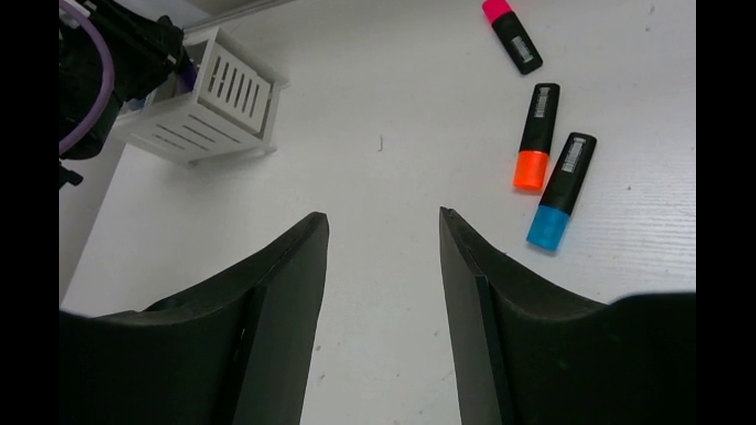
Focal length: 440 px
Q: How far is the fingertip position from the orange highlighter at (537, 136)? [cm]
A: 27.9 cm
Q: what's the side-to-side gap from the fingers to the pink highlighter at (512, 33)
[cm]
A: 12.4 cm to the right
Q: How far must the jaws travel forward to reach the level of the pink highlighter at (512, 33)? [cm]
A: 30.7 cm
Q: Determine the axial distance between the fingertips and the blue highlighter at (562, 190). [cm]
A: 13.3 cm
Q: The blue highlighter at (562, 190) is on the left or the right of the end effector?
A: right
